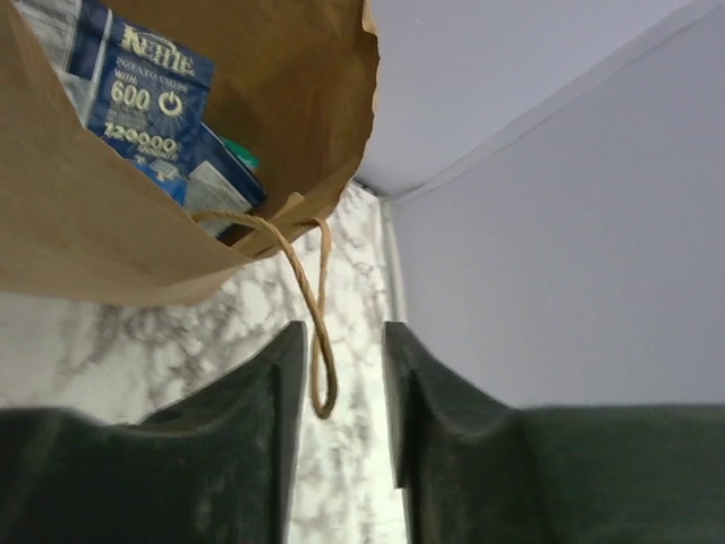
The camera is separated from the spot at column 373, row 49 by 310 millimeters.
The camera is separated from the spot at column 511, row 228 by 655 millimeters.
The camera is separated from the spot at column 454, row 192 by 750 millimeters.
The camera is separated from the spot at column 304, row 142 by 372 millimeters.
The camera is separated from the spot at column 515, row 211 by 657 millimeters.
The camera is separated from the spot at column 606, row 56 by 594 millimeters.
